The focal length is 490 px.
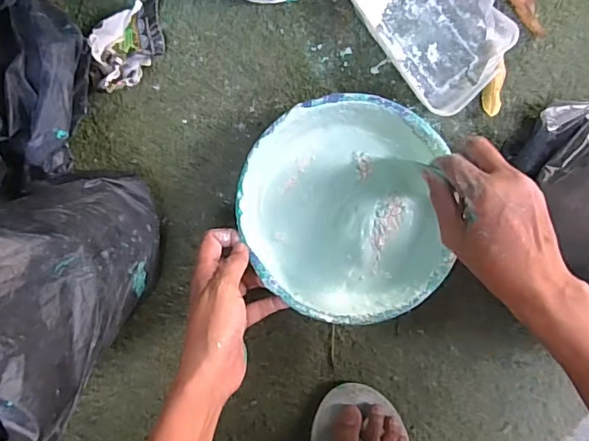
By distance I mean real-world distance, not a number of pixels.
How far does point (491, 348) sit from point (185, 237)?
1.104ft

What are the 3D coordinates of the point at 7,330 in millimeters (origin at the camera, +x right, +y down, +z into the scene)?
(-154, 59, 268)

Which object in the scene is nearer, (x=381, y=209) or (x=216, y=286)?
(x=216, y=286)

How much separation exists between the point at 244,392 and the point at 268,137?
10.08 inches

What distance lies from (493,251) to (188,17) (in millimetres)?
357

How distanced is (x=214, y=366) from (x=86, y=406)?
21.6 centimetres

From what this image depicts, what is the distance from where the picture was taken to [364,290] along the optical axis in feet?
1.528

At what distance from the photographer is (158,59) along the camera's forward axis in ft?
1.560

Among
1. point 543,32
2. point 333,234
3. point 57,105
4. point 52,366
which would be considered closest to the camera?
point 52,366

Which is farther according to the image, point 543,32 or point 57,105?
point 543,32

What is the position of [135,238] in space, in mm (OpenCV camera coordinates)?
(-129, 15, 402)

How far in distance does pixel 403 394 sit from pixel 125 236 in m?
0.325

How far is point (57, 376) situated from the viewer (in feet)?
0.963

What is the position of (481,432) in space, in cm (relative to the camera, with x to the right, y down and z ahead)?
(19.4, 22.0, 52.6)

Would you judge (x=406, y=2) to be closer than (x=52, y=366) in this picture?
No

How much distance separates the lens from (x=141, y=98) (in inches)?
18.80

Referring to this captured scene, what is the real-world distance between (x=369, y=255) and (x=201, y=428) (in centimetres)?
21.3

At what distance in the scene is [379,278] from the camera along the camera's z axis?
0.468m

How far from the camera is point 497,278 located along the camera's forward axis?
346mm

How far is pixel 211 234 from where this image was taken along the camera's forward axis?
421 millimetres

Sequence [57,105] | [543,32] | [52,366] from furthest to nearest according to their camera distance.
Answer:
[543,32] > [57,105] > [52,366]

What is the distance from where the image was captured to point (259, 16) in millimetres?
490

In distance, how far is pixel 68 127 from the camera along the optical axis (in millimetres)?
371
